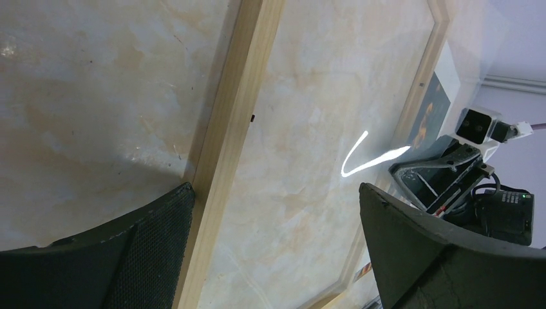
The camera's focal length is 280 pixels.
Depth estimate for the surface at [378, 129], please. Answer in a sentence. Looking through the camera, the surface at [378, 129] is about 13.5 inches away.
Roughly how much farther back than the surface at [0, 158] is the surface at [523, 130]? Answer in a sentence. The additional distance from the camera to the surface at [523, 130], beyond the surface at [0, 158], is 10.2 inches.
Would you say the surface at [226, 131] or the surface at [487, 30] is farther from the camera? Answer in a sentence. Between the surface at [487, 30] and the surface at [226, 131], the one that lies farther from the camera is the surface at [487, 30].
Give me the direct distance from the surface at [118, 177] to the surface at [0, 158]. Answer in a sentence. The estimated distance from the surface at [0, 158] to the surface at [118, 177] is 1.5 inches.
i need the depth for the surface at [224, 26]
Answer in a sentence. The distance from the camera to the surface at [224, 26] is 5.4 inches.
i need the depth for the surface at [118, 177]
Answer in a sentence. From where the picture was taken, the surface at [118, 177] is about 4.9 inches away.
